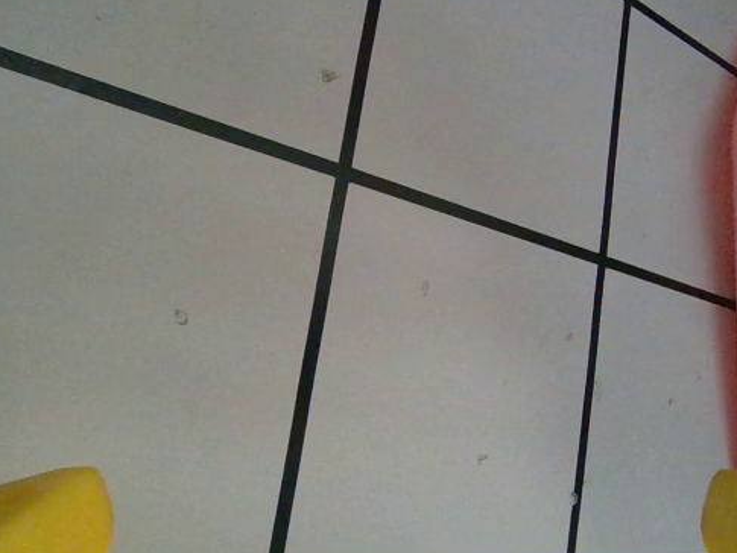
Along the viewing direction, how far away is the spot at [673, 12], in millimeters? 230
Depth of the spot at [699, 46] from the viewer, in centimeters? 23.8
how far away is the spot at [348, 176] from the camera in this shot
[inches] 6.2
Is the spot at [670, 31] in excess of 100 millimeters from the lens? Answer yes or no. yes
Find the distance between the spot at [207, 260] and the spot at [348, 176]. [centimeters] 4.3
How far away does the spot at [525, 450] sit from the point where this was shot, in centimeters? 18.0
